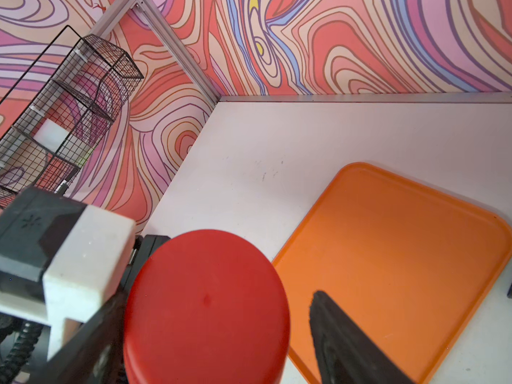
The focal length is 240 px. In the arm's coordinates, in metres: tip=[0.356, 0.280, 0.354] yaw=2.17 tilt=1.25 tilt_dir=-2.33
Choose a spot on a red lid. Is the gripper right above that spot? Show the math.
Red lid: pixel (206, 324)
Going straight down, the gripper lands at: (221, 305)
Gap right in the picture ≈ -0.001 m
Gap up in the picture ≈ -0.008 m
Picture right, in the arm's axes = (cos(yaw), sin(yaw)) = (cos(2.17), sin(2.17)) = (-0.564, 0.826)
Picture up, in the arm's axes = (-sin(yaw), cos(yaw)) = (-0.826, -0.564)
Move = gap right * picture right + gap up * picture up = -0.001 * (-0.564, 0.826) + (-0.008) * (-0.826, -0.564) = (0.007, 0.004) m
Target = tip + move = (0.356, 0.280) + (0.007, 0.004) = (0.363, 0.284) m
Distance to move = sqrt(0.007^2 + 0.004^2) = 0.008 m
Lined up (within 0.02 m)? 0.008 < 0.02, so yes
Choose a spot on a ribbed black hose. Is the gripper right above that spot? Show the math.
Ribbed black hose: pixel (16, 362)
Going straight down, the gripper lands at: (221, 305)
Gap right in the picture ≈ -0.120 m
Gap up in the picture ≈ -0.014 m
Picture right, in the arm's axes = (cos(yaw), sin(yaw)) = (cos(2.17), sin(2.17)) = (-0.564, 0.826)
Picture up, in the arm's axes = (-sin(yaw), cos(yaw)) = (-0.826, -0.564)
Move = gap right * picture right + gap up * picture up = -0.120 * (-0.564, 0.826) + (-0.014) * (-0.826, -0.564) = (0.079, -0.091) m
Target = tip + move = (0.356, 0.280) + (0.079, -0.091) = (0.435, 0.189) m
Distance to move = sqrt(0.079^2 + (-0.091)^2) = 0.121 m
Lined up (within 0.02 m)? 0.121 >= 0.02, so no
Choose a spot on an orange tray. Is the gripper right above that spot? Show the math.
Orange tray: pixel (405, 252)
Going straight down, the gripper lands at: (221, 305)
Gap right in the picture ≈ 0.102 m
Gap up in the picture ≈ 0.121 m
Picture right, in the arm's axes = (cos(yaw), sin(yaw)) = (cos(2.17), sin(2.17)) = (-0.564, 0.826)
Picture up, in the arm's axes = (-sin(yaw), cos(yaw)) = (-0.826, -0.564)
Move = gap right * picture right + gap up * picture up = 0.102 * (-0.564, 0.826) + 0.121 * (-0.826, -0.564) = (-0.157, 0.016) m
Target = tip + move = (0.356, 0.280) + (-0.157, 0.016) = (0.199, 0.296) m
Distance to move = sqrt((-0.157)^2 + 0.016^2) = 0.158 m
Lined up (within 0.02 m)? 0.158 >= 0.02, so no
